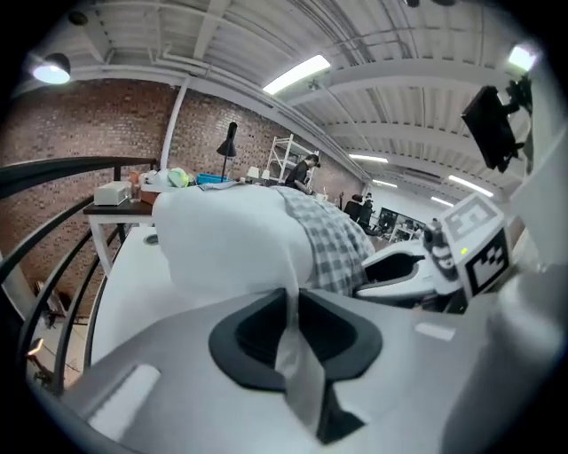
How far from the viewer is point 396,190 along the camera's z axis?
467.0 cm

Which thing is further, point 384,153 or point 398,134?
point 384,153

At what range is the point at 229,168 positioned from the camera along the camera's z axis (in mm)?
2600

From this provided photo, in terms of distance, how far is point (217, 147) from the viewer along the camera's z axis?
7.503 feet

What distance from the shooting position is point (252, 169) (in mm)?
2204

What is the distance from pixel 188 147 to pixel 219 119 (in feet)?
2.69

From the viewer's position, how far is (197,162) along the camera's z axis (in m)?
2.16

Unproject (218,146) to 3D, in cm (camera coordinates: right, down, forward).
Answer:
(-138.2, -154.5, 229.1)

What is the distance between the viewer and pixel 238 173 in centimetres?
275.6

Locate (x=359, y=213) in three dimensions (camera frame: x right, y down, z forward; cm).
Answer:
(180.7, -27.1, 314.8)

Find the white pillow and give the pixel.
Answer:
(223, 235)

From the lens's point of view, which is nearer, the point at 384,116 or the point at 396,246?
the point at 396,246

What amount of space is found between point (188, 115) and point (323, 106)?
2.82 m

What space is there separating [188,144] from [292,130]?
2473 mm

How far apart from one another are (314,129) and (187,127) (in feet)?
9.62

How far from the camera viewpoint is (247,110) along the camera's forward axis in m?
2.29

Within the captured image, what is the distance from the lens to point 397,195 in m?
4.67

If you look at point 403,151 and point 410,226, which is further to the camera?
point 410,226
